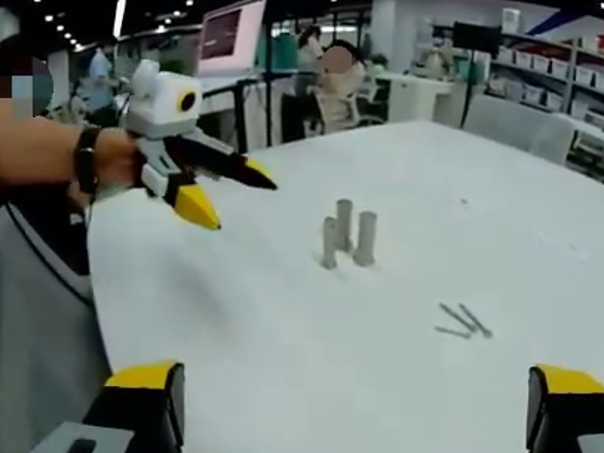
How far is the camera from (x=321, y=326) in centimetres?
29.3

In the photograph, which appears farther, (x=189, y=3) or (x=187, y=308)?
(x=189, y=3)

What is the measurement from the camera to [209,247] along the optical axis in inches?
16.31

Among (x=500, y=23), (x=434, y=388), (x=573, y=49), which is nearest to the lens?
(x=434, y=388)

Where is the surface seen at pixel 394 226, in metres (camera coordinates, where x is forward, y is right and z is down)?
(0.447, 0.134, 0.000)

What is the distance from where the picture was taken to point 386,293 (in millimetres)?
326

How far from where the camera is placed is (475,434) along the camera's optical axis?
176 mm

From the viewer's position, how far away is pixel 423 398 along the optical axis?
21.4cm

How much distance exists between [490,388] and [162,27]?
6663mm

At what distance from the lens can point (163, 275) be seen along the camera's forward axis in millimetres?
363

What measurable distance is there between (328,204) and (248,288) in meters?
0.226

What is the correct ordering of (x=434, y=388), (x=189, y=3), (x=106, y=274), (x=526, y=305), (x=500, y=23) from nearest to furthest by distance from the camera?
(x=434, y=388) < (x=526, y=305) < (x=106, y=274) < (x=500, y=23) < (x=189, y=3)

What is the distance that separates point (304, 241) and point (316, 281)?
8.3cm

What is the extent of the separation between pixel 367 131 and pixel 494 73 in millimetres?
5062

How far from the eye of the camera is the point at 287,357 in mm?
262

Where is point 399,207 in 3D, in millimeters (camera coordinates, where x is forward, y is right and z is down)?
(501, 161, -32)

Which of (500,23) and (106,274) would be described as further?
(500,23)

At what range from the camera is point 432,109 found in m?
3.380

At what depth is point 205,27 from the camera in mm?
891

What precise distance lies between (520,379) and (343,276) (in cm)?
22.1

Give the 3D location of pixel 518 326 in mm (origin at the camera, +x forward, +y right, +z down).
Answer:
(264, 226, 107)

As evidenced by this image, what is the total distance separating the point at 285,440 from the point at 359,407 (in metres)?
0.064

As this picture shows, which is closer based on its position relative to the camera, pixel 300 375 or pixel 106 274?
pixel 300 375
